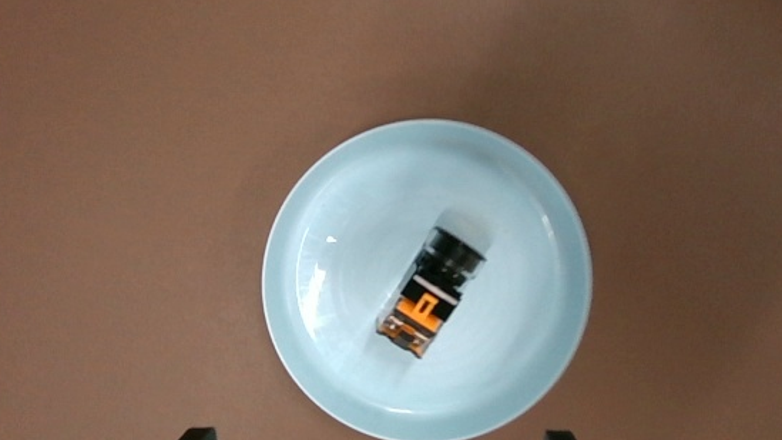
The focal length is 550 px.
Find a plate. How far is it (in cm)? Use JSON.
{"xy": [342, 234], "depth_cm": 31.6}
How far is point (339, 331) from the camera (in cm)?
32.4
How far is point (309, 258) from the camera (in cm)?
31.6
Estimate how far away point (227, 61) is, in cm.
30.9
